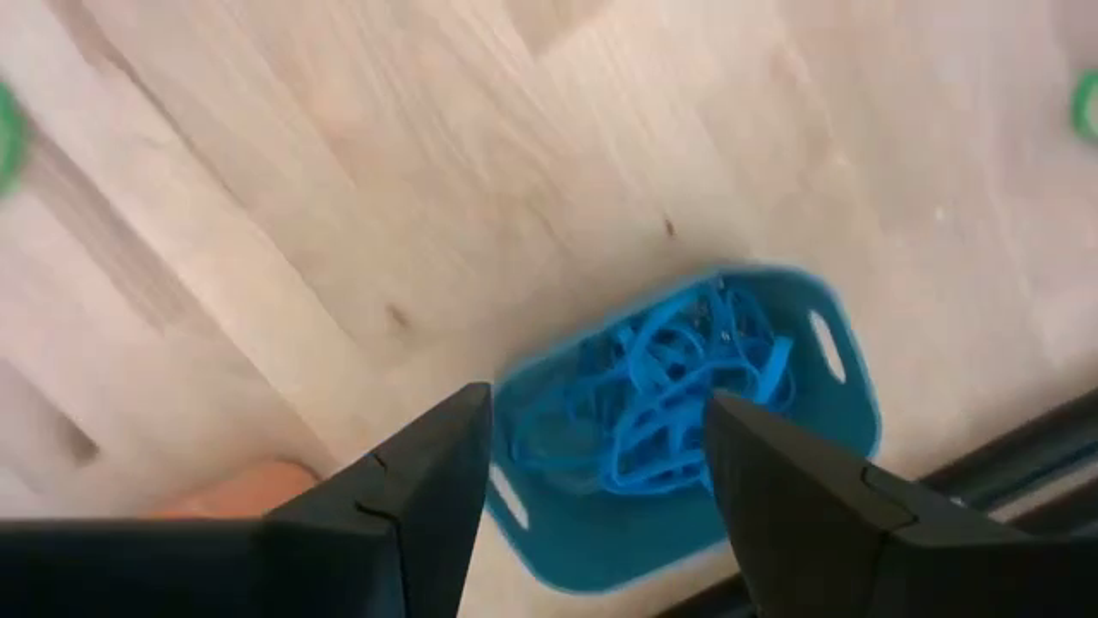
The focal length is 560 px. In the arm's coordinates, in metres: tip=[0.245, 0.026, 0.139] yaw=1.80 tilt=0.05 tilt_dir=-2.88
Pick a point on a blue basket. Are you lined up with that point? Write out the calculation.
Blue basket: at (592, 539)
Spot straight below the gripper: (574, 252)
Offset right in the picture ≈ 0.008 m
Offset up in the picture ≈ -0.124 m
Picture right, in the arm's axes = (cos(yaw), sin(yaw)) = (cos(1.80), sin(1.80)) = (-0.227, 0.974)
Picture up, in the arm's axes = (-sin(yaw), cos(yaw)) = (-0.974, -0.227)
Move = offset right × picture right + offset up × picture up = 0.008 × (-0.227, 0.974) + (-0.124) × (-0.974, -0.227) = (0.119, 0.036) m
Goal = tip + move = (0.245, 0.026) + (0.119, 0.036) = (0.364, 0.062) m
Length of the move = √(0.119² + 0.036²) = 0.124 m
Lined up (within 0.02 m)? 0.124 ≥ 0.02, so no
